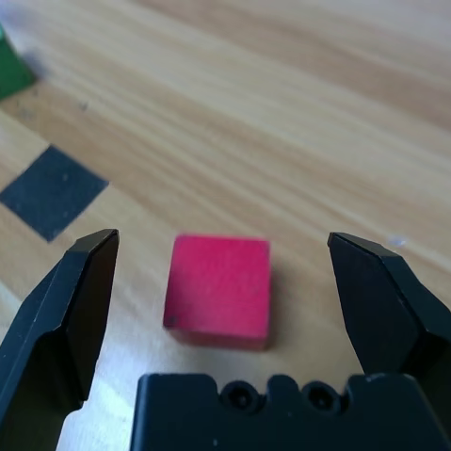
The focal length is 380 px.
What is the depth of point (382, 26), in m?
0.255
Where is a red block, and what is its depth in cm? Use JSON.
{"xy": [218, 287], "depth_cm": 14.1}
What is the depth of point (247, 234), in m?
0.194
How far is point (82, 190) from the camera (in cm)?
22.6
